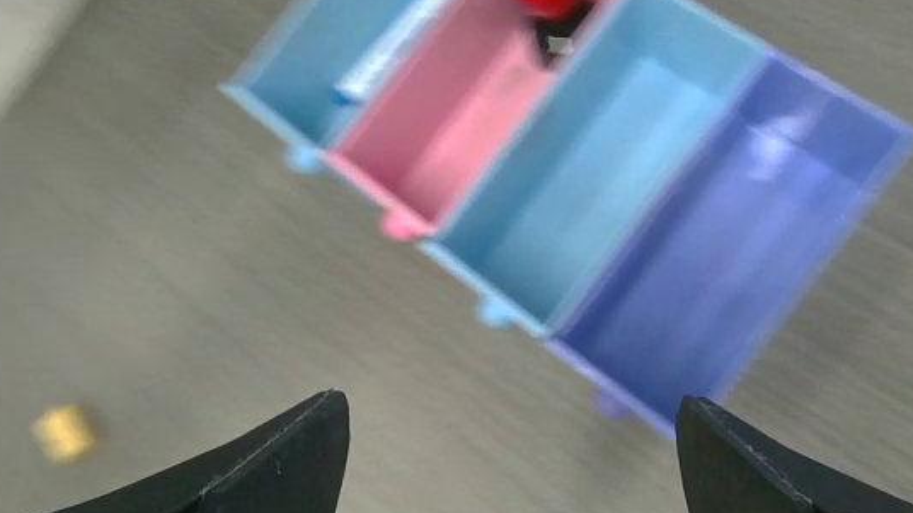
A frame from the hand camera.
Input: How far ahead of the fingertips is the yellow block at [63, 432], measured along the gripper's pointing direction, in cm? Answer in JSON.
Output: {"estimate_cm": 13.7}
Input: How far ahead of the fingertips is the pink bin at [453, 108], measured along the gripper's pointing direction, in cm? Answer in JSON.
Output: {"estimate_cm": 27.1}
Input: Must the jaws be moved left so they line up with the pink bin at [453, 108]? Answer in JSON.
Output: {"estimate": true}
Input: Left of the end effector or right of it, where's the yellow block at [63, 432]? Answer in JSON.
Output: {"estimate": "left"}
